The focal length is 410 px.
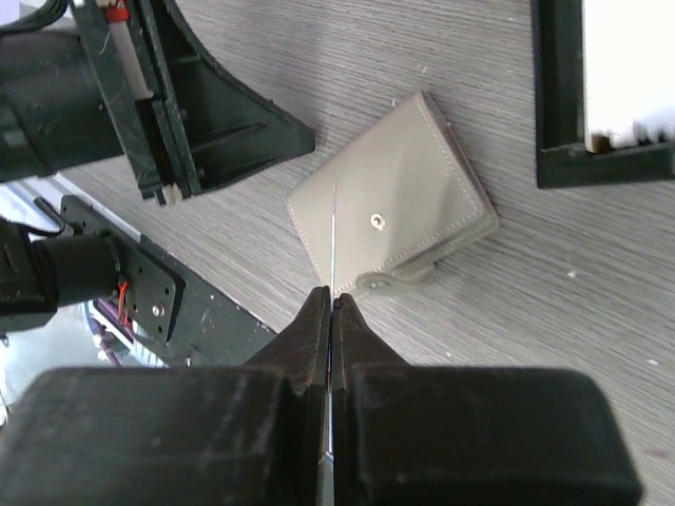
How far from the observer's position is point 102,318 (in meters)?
0.43

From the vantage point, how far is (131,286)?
1.260 ft

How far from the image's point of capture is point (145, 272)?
369 mm

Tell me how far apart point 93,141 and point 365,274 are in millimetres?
142

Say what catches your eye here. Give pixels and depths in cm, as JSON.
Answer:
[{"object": "card holder", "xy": [392, 209], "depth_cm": 21.4}, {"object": "grey wood-grain table", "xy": [548, 296], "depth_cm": 19.9}, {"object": "black open tray", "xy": [558, 95], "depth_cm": 15.3}, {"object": "credit card", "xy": [334, 226], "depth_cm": 23.6}]

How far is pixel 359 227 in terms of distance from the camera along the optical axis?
0.743ft

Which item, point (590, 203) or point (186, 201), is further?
point (186, 201)

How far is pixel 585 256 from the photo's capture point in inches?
7.39

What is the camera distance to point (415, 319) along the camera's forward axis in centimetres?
23.9

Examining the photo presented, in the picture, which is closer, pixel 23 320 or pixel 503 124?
pixel 503 124

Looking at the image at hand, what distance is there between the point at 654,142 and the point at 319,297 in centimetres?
11.5

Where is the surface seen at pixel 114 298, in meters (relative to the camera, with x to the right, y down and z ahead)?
(-0.217, 0.045, 0.397)

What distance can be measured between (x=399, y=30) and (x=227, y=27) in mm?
133

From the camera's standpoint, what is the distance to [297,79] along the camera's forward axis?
0.850ft

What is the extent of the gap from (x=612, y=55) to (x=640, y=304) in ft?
0.36

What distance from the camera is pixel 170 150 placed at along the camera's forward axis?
0.19m

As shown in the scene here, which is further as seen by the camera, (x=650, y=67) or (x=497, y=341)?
(x=497, y=341)

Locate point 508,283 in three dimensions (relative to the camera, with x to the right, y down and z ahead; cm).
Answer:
(8.6, 1.5, 20.8)
